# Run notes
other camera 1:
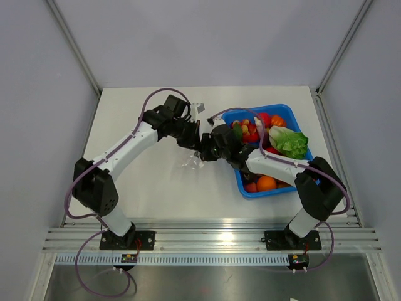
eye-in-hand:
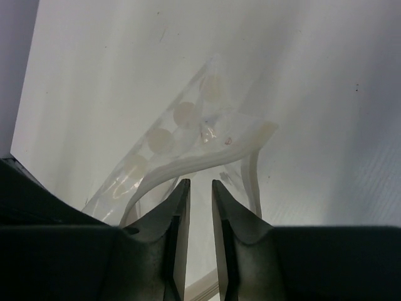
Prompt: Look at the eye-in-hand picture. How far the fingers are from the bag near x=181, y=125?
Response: 15.6 cm.

